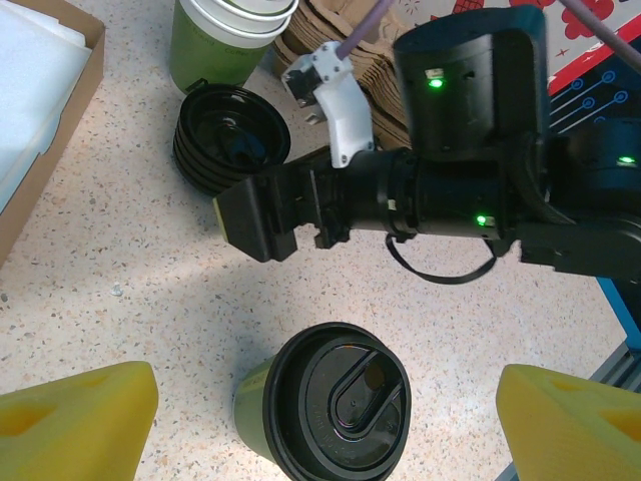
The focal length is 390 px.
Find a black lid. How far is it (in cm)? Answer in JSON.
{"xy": [337, 396], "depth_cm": 19.9}
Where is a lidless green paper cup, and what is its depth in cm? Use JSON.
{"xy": [212, 50], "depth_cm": 29.5}
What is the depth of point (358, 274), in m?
0.386
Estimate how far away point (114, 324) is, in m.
0.268
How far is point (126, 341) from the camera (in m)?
0.268
